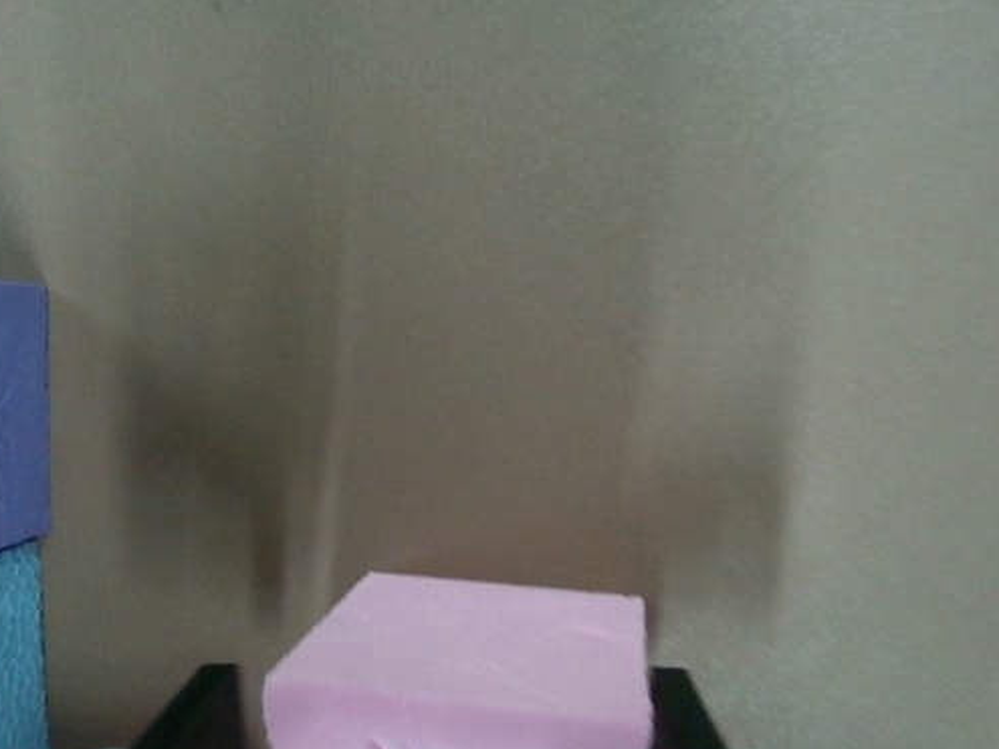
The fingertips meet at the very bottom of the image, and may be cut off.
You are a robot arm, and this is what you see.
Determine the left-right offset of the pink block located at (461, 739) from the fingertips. 0.006 m right
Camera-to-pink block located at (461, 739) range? Approx. 0.117 m
